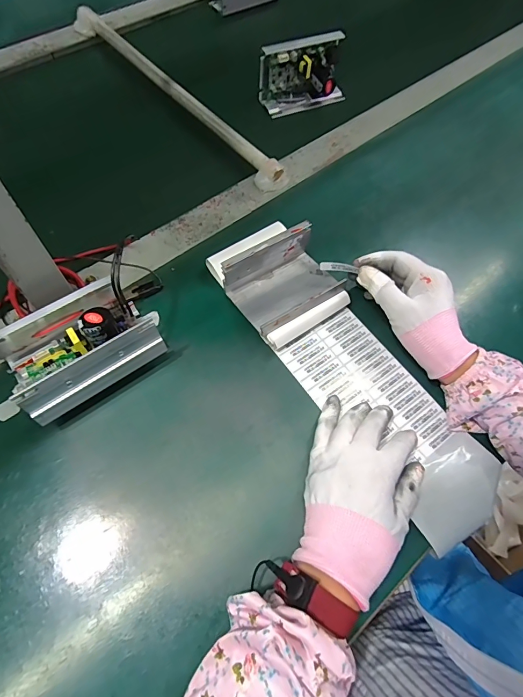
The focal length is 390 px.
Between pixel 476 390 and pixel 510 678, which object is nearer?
pixel 510 678

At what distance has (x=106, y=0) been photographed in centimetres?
78.5

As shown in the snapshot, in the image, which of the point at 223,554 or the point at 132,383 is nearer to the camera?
the point at 223,554

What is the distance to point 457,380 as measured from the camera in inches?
14.52

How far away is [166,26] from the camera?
0.714 m

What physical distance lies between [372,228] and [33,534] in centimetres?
49.5

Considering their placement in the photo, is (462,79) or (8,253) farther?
(462,79)

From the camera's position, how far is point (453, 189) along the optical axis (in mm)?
545

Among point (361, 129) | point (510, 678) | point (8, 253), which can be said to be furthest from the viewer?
point (361, 129)

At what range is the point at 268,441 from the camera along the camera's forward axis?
0.379m

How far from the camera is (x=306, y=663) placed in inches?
9.73

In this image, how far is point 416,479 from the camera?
1.124 feet

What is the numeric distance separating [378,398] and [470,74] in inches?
23.84

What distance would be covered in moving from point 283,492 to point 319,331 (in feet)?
0.574

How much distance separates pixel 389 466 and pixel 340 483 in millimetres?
43

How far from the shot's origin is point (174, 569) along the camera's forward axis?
33.0cm

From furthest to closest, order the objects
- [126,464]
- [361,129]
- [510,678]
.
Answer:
[361,129], [126,464], [510,678]

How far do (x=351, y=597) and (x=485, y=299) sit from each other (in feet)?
1.192

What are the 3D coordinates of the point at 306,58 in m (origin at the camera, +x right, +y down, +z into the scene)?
(0.067, -0.428, 0.576)

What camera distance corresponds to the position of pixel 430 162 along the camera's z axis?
1.843ft

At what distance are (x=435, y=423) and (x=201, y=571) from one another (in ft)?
0.854

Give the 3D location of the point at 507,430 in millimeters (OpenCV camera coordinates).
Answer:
(222, 74, 352)

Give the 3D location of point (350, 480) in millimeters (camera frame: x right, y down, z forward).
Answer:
(70, 105, 309)
